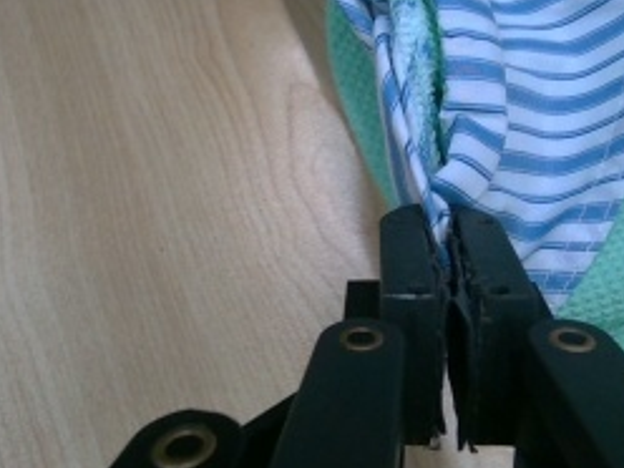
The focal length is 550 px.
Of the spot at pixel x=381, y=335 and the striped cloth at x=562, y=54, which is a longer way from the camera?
The striped cloth at x=562, y=54 is deeper.
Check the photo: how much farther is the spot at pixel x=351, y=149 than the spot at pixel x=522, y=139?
That's about 3.0cm.
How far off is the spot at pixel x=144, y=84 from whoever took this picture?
Roughly 14.6cm.
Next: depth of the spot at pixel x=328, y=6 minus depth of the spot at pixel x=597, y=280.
The spot at pixel x=328, y=6 is farther by 4.4cm.
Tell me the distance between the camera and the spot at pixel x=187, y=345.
Depth: 12.5cm.
